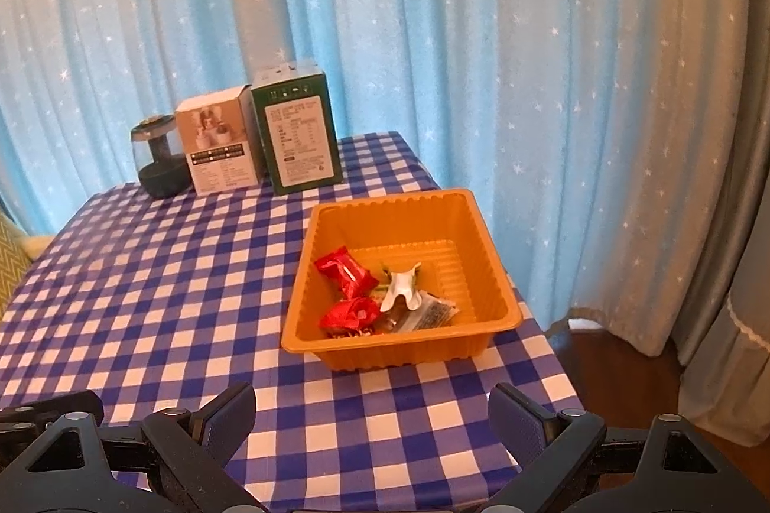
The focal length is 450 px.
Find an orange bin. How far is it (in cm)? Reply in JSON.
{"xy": [437, 230], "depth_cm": 60.4}
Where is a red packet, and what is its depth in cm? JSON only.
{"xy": [338, 265], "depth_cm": 50.6}
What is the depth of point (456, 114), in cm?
101.3
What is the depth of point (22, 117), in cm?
109.9
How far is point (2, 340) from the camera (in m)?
0.546
